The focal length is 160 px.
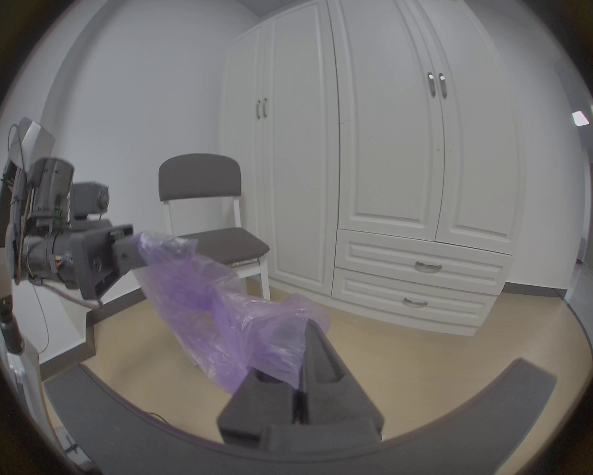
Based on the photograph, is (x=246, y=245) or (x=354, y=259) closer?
(x=246, y=245)

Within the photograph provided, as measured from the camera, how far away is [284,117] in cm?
65.2

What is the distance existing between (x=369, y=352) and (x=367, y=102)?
0.992 m

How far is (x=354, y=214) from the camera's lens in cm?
63.2

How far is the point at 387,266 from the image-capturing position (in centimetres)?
61.0

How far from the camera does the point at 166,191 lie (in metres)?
0.561

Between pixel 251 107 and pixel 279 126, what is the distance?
25.1cm

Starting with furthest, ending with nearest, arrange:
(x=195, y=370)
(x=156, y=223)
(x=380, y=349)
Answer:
1. (x=156, y=223)
2. (x=380, y=349)
3. (x=195, y=370)

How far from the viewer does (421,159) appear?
1.464ft

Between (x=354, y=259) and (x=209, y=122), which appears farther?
(x=209, y=122)

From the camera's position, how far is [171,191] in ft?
1.879

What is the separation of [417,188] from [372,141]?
0.241 m

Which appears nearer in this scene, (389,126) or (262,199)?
(389,126)

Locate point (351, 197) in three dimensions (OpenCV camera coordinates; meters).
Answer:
(0.225, -0.164, 0.616)

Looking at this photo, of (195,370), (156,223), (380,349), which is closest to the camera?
(195,370)

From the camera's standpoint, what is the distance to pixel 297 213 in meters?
0.765

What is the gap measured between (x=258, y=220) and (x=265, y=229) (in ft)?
0.223

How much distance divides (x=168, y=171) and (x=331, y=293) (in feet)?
3.184

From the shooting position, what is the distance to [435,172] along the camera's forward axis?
1.421 ft

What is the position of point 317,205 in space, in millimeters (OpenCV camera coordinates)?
(97, -144, 700)

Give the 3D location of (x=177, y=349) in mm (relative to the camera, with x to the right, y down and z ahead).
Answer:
(-518, 488, 506)

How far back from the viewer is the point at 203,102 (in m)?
0.764

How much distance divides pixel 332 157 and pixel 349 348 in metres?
0.797
